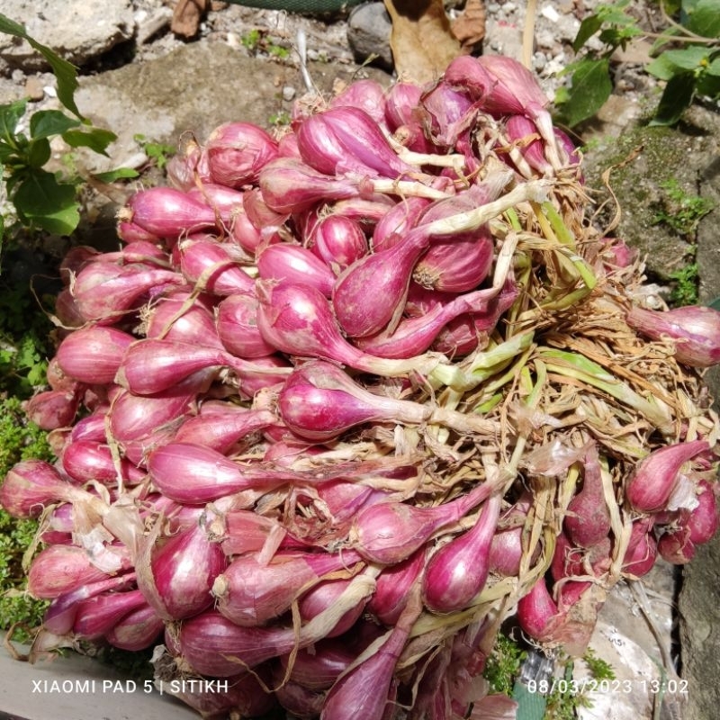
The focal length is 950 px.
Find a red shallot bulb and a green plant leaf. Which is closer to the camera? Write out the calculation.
Red shallot bulb: at (350, 405), depth ~ 37.4 cm
Green plant leaf: at (587, 90), depth ~ 55.2 cm
Compare the depths: 37.4 < 55.2
Closer to the camera: red shallot bulb
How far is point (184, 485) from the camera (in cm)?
37.9
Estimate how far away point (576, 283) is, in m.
0.396
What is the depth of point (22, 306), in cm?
52.0
